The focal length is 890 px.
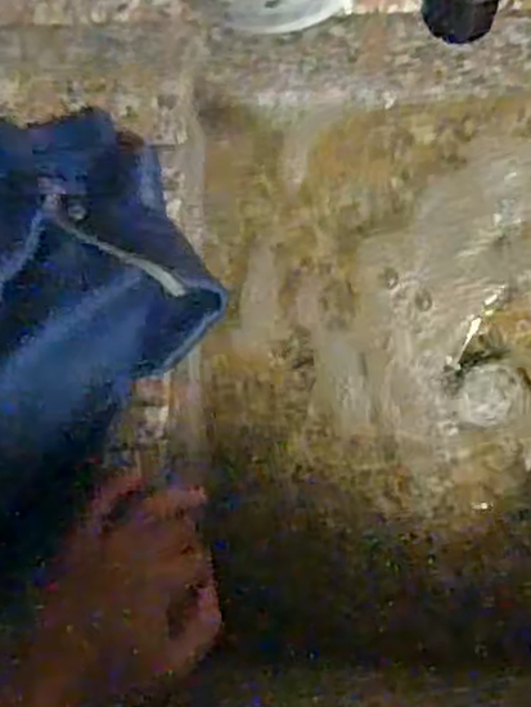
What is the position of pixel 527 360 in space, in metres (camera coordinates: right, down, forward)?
(0.214, 0.006, 0.713)

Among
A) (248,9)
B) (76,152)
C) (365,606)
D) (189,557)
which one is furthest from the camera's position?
(365,606)

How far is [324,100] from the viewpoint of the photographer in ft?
2.346

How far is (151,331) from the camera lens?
0.599 m

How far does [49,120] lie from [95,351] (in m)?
0.201

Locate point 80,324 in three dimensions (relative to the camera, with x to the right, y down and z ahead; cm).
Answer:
(-11.8, -1.8, 58.3)

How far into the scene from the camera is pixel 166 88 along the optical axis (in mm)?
677

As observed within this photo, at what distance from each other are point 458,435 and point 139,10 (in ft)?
1.240

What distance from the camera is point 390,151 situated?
2.426ft

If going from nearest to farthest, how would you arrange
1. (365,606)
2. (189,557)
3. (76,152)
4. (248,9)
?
(248,9)
(189,557)
(76,152)
(365,606)

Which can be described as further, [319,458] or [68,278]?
[319,458]

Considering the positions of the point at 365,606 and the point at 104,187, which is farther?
the point at 365,606

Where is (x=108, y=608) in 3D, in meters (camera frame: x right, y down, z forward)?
(-0.098, 0.160, 0.553)

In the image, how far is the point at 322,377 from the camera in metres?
0.718

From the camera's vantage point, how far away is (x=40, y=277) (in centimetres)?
58.9

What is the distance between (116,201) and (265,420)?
0.219 metres

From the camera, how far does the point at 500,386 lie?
0.683 m

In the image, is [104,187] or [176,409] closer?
[104,187]

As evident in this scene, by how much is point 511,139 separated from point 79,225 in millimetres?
350

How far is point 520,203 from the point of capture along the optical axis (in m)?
0.702

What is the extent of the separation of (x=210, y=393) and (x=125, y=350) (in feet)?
0.473

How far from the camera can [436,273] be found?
0.690 meters

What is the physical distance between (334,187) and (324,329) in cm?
11.7
